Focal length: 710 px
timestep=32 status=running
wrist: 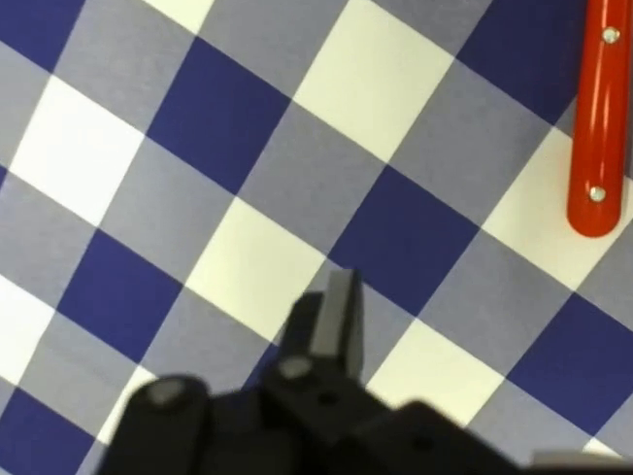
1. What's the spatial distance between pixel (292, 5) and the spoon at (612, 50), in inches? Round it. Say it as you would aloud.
four inches
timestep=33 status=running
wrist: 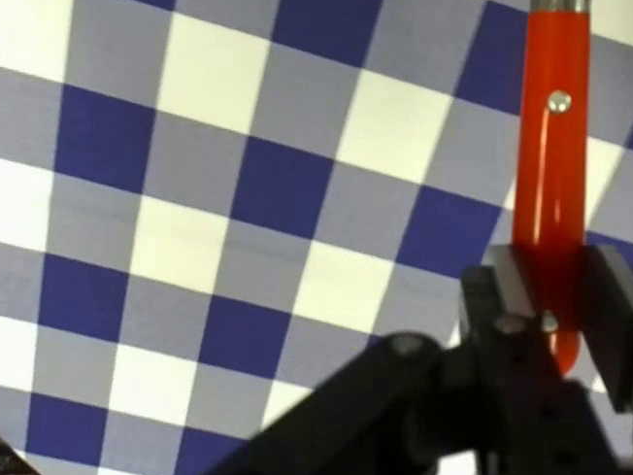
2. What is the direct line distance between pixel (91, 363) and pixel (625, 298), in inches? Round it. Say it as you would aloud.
thirteen inches
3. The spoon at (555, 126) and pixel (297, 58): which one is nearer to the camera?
the spoon at (555, 126)
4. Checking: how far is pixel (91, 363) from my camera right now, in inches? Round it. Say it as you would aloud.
sixteen inches
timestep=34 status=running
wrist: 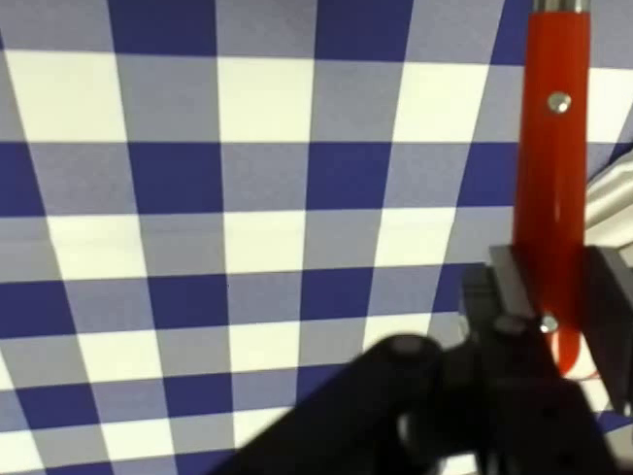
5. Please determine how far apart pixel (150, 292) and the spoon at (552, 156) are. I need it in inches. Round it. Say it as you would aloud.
eleven inches
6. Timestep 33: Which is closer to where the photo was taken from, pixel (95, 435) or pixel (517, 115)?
pixel (517, 115)
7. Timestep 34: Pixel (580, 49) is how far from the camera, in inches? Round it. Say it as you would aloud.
six inches
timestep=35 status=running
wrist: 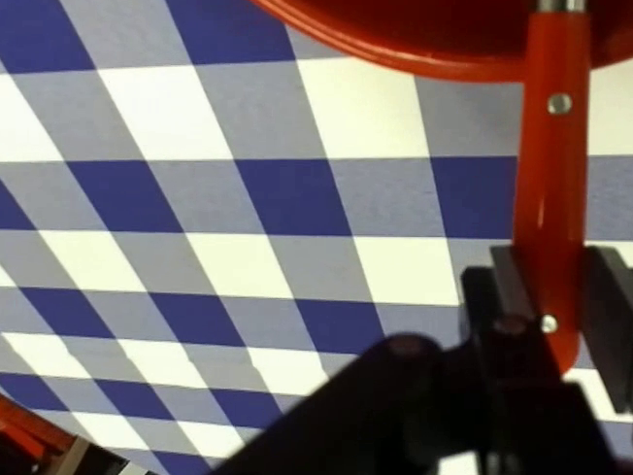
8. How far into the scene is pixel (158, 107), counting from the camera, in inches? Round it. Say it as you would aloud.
eleven inches
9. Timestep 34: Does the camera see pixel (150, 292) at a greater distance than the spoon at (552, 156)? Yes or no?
yes
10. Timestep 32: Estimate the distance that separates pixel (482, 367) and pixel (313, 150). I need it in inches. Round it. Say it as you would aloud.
four inches
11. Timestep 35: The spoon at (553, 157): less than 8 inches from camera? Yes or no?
yes
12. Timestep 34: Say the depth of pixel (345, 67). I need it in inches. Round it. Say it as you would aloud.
thirteen inches
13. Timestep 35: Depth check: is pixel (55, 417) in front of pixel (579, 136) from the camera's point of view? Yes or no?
no
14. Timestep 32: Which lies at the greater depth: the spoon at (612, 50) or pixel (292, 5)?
pixel (292, 5)
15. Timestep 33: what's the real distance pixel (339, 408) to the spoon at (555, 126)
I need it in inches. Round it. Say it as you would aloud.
three inches
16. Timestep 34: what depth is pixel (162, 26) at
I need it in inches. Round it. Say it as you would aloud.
twelve inches
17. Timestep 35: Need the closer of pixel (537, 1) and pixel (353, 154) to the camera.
pixel (537, 1)
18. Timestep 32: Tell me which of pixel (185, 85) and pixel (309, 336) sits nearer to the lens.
pixel (309, 336)
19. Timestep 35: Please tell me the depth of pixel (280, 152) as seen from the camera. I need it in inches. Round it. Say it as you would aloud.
eleven inches
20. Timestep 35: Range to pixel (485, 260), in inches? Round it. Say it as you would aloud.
twelve inches
